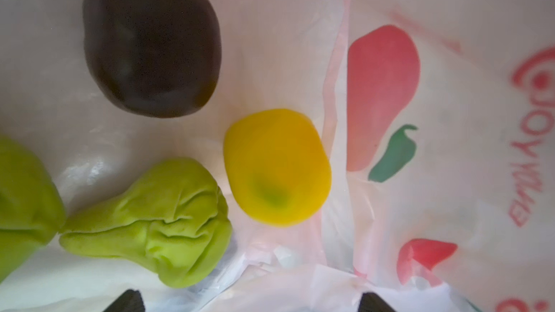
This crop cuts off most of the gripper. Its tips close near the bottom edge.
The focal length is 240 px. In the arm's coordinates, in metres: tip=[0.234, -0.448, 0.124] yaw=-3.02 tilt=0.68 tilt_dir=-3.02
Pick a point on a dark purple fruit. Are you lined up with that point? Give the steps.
Dark purple fruit: at (150, 37)
Where the gripper would land, going straight down: (197, 238)
Gap right in the image: about -0.004 m
Gap up in the image: about 0.088 m
Image right, in the arm's axes = (cos(yaw), sin(yaw)) = (cos(-3.02), sin(-3.02)) = (-0.993, -0.121)
Image up, in the arm's axes = (-sin(yaw), cos(yaw)) = (0.121, -0.993)
Move = gap right * image right + gap up * image up = -0.004 * (-0.993, -0.121) + 0.088 * (0.121, -0.993) = (0.015, -0.087) m
New position = tip + move = (0.234, -0.448) + (0.015, -0.087) = (0.249, -0.535) m
Length of the move = sqrt(0.015^2 + (-0.087)^2) = 0.088 m
Lined up (within 0.02 m)? 0.088 >= 0.02, so no
